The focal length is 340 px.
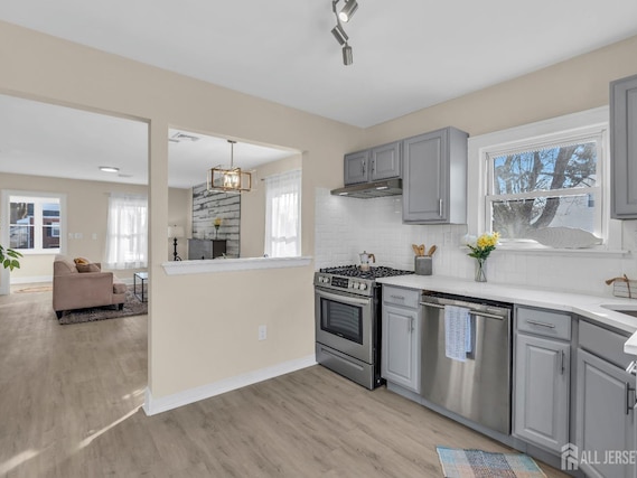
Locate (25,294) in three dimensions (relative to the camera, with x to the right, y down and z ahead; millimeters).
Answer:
(-5920, 1131, 6827)

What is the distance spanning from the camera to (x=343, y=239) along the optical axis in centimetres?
370

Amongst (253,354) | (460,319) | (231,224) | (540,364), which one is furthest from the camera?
(231,224)

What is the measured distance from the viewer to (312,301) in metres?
3.44

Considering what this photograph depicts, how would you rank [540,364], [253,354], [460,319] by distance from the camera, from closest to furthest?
[540,364]
[460,319]
[253,354]

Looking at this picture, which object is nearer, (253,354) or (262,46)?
(262,46)

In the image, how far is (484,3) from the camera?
1799mm

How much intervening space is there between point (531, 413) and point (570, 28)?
7.51 ft

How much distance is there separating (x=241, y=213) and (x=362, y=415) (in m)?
4.97

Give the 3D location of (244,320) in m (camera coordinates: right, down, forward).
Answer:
(-0.66, 0.73, 2.99)

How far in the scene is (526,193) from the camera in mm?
2635

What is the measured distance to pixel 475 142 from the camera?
2850 mm

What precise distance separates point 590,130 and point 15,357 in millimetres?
5504

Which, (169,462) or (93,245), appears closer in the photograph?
(169,462)

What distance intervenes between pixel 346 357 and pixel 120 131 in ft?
12.2

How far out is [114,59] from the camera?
91.4 inches

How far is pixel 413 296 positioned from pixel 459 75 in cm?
175

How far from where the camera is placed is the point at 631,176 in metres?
1.84

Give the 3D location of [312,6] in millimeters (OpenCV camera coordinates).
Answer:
(-30, -1275, 1839)

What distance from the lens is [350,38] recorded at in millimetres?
2125

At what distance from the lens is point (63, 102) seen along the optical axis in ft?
7.13

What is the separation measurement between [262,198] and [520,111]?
430 cm
